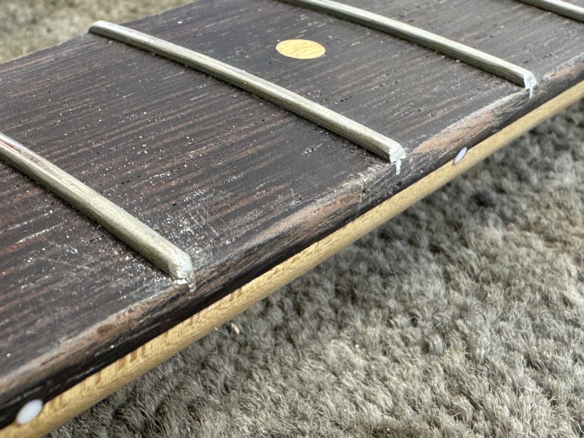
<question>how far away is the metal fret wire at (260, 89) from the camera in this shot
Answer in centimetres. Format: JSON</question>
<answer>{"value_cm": 12.4}</answer>
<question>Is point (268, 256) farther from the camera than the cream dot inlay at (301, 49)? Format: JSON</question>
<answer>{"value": false}</answer>
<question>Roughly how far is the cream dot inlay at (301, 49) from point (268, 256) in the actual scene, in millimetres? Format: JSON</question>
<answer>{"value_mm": 40}</answer>
